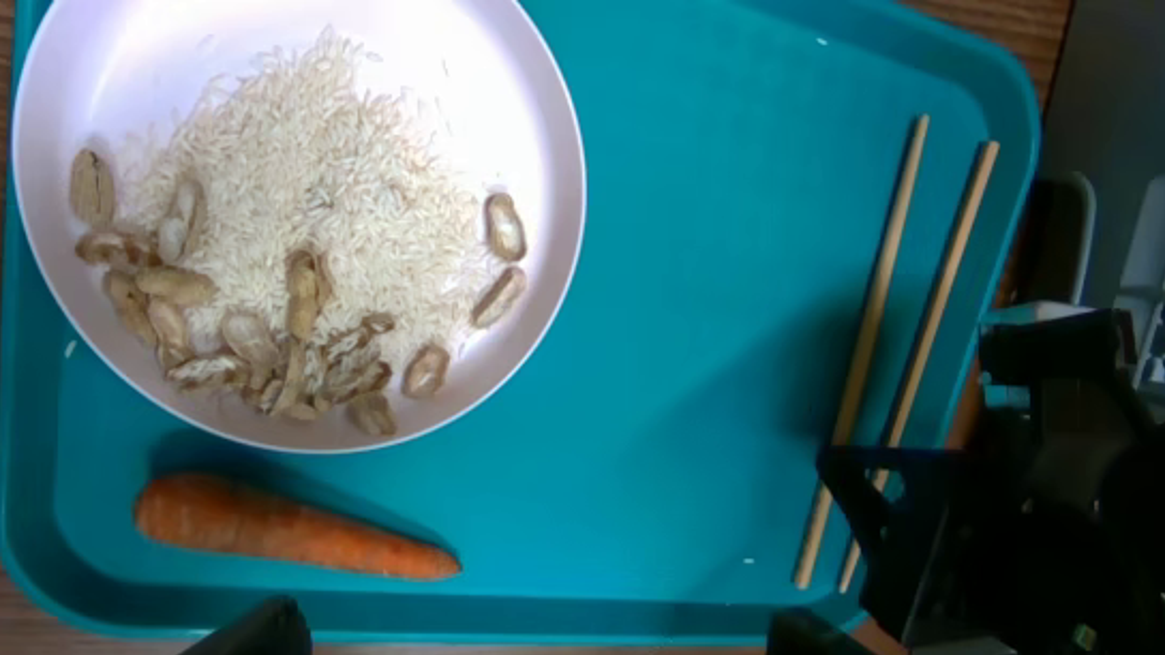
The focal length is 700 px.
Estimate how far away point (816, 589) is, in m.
0.38
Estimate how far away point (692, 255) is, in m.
0.31
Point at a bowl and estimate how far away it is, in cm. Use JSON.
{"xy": [125, 54], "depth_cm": 22.1}
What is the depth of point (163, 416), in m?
0.26
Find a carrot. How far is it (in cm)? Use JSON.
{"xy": [198, 512], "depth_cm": 24.6}
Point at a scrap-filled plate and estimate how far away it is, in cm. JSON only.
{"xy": [350, 116], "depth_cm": 24.4}
